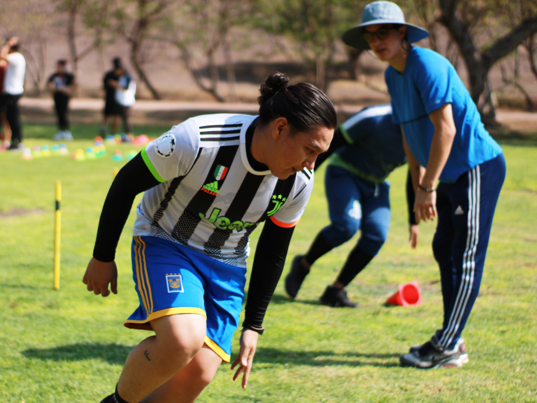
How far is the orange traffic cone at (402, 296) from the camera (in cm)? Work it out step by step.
Edge pixels: (385, 301), (422, 301)
True size: about 30.7 cm
Size in pixels = 422 - 385 = 37 px
Focal length: about 580 px
Depth = focal length * true size / size in pixels = 580 * 30.7 / 37 = 481.2 cm
